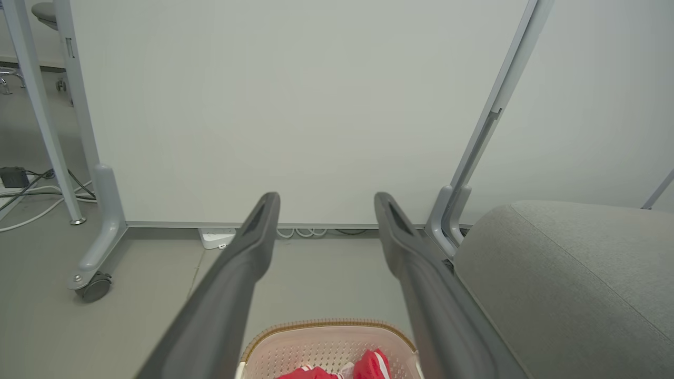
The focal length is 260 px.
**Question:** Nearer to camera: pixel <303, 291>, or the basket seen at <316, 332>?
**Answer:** The basket seen at <316, 332>

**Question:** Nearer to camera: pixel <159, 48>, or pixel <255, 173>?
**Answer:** Pixel <159, 48>

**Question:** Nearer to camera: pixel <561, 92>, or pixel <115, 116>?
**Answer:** Pixel <115, 116>

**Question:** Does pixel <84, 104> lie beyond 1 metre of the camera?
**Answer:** No

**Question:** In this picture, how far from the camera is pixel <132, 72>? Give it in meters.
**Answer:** 0.505 metres

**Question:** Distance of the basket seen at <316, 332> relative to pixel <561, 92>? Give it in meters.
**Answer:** 0.940 metres

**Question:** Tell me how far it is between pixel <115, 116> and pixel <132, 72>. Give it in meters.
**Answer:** 0.107 metres

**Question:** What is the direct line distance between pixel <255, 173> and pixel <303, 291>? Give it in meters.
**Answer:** 0.335 metres

